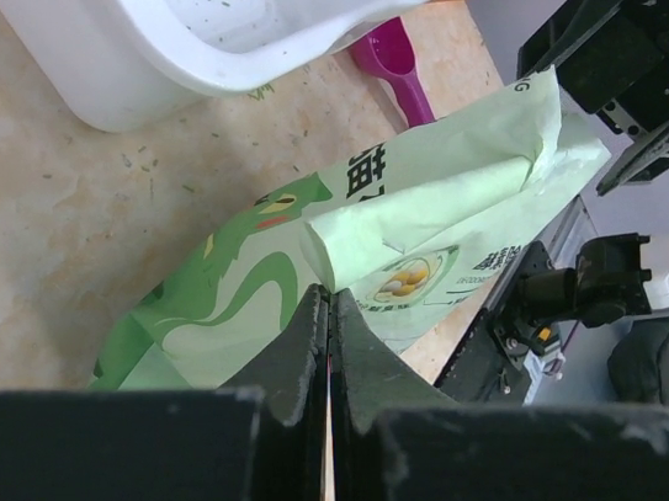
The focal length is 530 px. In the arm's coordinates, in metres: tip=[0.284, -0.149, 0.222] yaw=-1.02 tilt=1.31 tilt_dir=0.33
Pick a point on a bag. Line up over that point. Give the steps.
Bag: pixel (407, 222)
Spot straight below the gripper: (136, 355)
Gap right in the picture ≈ 0.016 m
Gap up in the picture ≈ 0.023 m
Picture right, in the arm's axes = (cos(yaw), sin(yaw)) = (cos(-1.02), sin(-1.02)) = (0.523, -0.852)
Picture up, in the arm's axes = (-sin(yaw), cos(yaw)) = (0.852, 0.523)
Move = gap right · picture right + gap up · picture up = 0.016 · (0.523, -0.852) + 0.023 · (0.852, 0.523) = (0.028, -0.002) m
New position = tip + move = (0.284, -0.149) + (0.028, -0.002) = (0.312, -0.151) m
Distance to move = √(0.028² + (-0.002)²) = 0.028 m
Lined up to begin with (within 0.02 m)? 0.028 ≥ 0.02, so no
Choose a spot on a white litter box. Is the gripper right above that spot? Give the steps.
White litter box: pixel (159, 21)
Spot straight below the gripper: (136, 355)
Gap right in the picture ≈ -0.040 m (as if seen from straight overhead; perspective puts the point's pixel right of the landing spot)
Gap up in the picture ≈ 0.117 m
Picture right, in the arm's axes = (cos(yaw), sin(yaw)) = (cos(-1.02), sin(-1.02)) = (0.523, -0.852)
Picture up, in the arm's axes = (-sin(yaw), cos(yaw)) = (0.852, 0.523)
Move = gap right · picture right + gap up · picture up = -0.040 · (0.523, -0.852) + 0.117 · (0.852, 0.523) = (0.079, 0.095) m
New position = tip + move = (0.284, -0.149) + (0.079, 0.095) = (0.363, -0.054) m
Distance to move = √(0.079² + 0.095²) = 0.124 m
Lined up (within 0.02 m)? 0.124 ≥ 0.02, so no
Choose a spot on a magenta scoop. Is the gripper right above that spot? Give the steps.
Magenta scoop: pixel (385, 58)
Spot straight below the gripper: (136, 355)
Gap right in the picture ≈ 0.230 m
Gap up in the picture ≈ 0.320 m
Picture right, in the arm's axes = (cos(yaw), sin(yaw)) = (cos(-1.02), sin(-1.02)) = (0.523, -0.852)
Picture up, in the arm's axes = (-sin(yaw), cos(yaw)) = (0.852, 0.523)
Move = gap right · picture right + gap up · picture up = 0.230 · (0.523, -0.852) + 0.320 · (0.852, 0.523) = (0.393, -0.029) m
New position = tip + move = (0.284, -0.149) + (0.393, -0.029) = (0.677, -0.178) m
Distance to move = √(0.393² + (-0.029)²) = 0.394 m
Lined up (within 0.02 m)? 0.394 ≥ 0.02, so no
